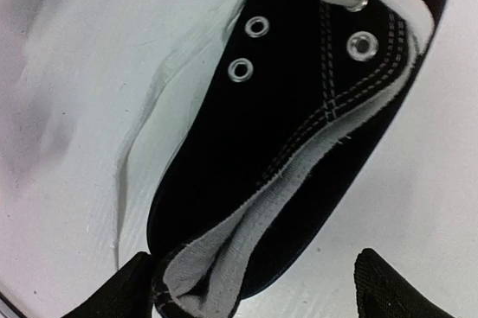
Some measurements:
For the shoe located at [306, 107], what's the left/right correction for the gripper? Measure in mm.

Roughly 14 mm to the right.

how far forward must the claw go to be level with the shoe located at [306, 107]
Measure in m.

Estimated 0.02 m.

